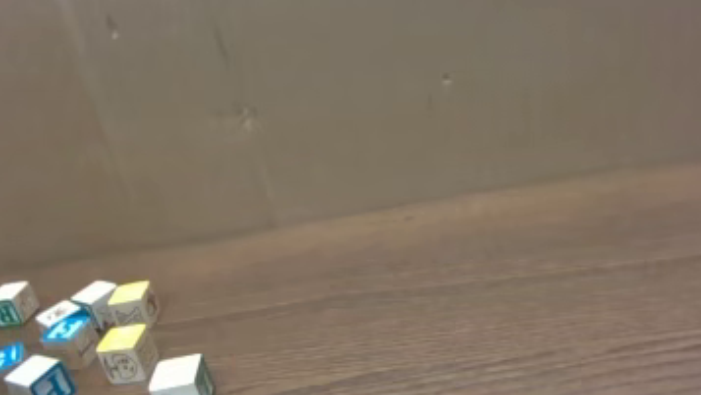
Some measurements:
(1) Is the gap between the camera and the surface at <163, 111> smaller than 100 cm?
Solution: yes
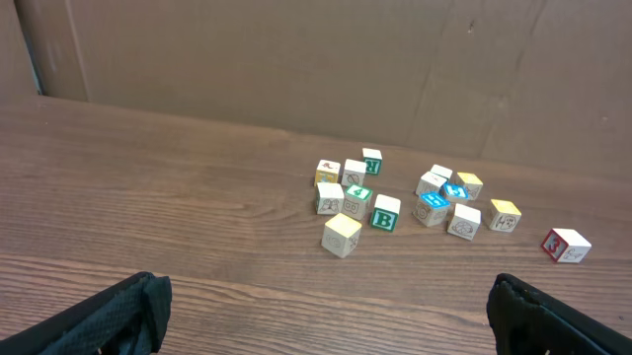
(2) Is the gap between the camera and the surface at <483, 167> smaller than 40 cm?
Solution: no
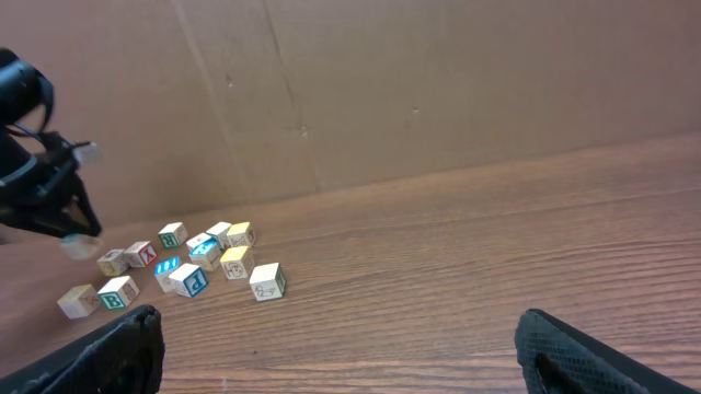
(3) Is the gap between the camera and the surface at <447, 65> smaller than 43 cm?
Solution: no
